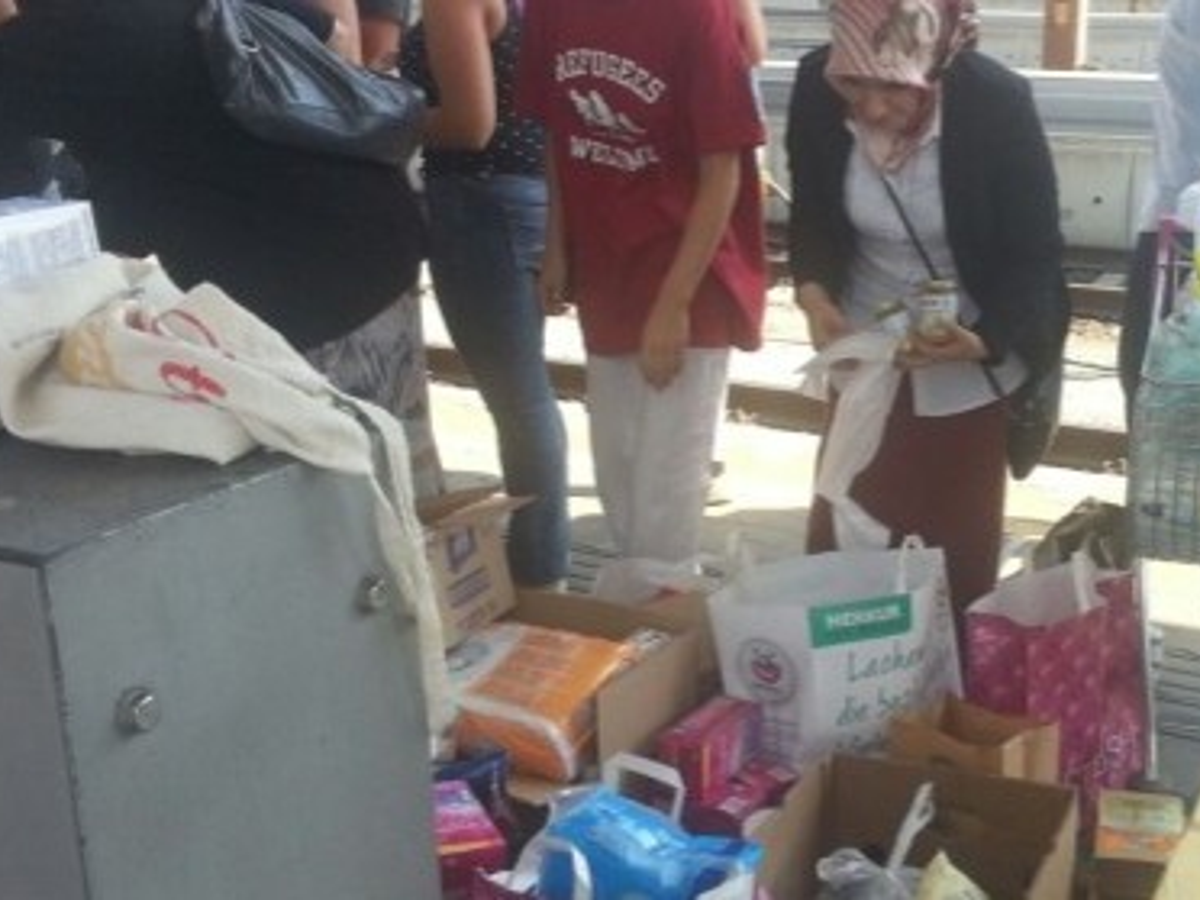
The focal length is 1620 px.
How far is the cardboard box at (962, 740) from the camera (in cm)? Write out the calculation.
Edge pixels: (891, 724), (1059, 752)
Actual size ≈ 26.6 cm
Size in the image = √((1059 - 891)² + (752 - 724)²) = 170 px
Distance = focal length · actual size / size in the image = 1620 · 26.6 / 170 = 253.5 cm
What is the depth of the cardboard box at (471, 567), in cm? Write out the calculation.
Edge pixels: (449, 491), (469, 637)
Actual size ≈ 25.1 cm
Size in the image = √((469 - 449)² + (637 - 491)²) = 147 px
Distance = focal length · actual size / size in the image = 1620 · 25.1 / 147 = 276.6 cm
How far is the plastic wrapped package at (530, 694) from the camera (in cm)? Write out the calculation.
Edge pixels: (571, 631), (514, 772)
Actual size ≈ 23.8 cm
Size in the image = √((571 - 514)² + (772 - 631)²) = 152 px
Distance = focal length · actual size / size in the image = 1620 · 23.8 / 152 = 253.7 cm
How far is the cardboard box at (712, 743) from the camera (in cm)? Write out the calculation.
Edge pixels: (679, 772), (759, 712)
Actual size ≈ 15.7 cm
Size in the image = √((759 - 679)² + (772 - 712)²) = 100 px
Distance = focal length · actual size / size in the image = 1620 · 15.7 / 100 = 254.3 cm
